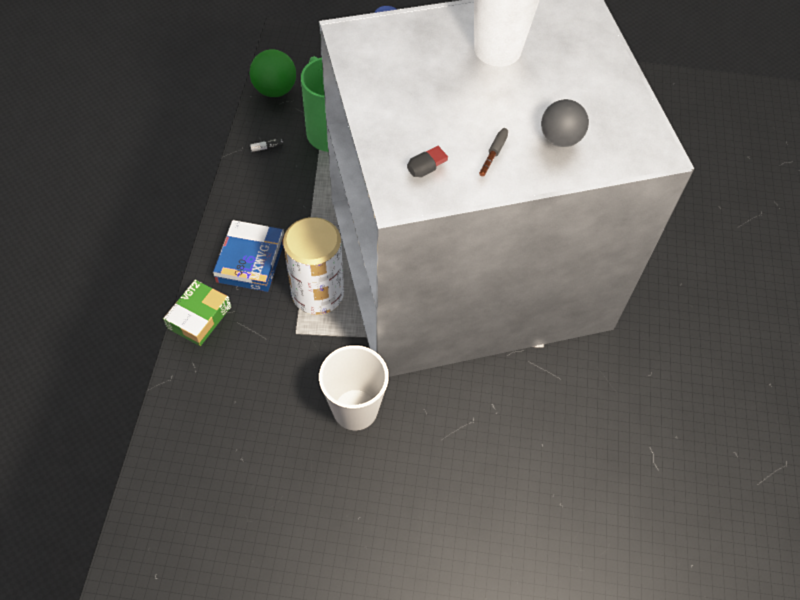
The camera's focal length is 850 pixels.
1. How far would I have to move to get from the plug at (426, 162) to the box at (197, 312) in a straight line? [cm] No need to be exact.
around 40 cm
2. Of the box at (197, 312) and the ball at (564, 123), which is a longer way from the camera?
the box
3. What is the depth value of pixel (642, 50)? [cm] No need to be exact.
around 230 cm
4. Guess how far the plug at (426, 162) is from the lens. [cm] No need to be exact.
around 78 cm
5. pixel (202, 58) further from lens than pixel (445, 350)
yes
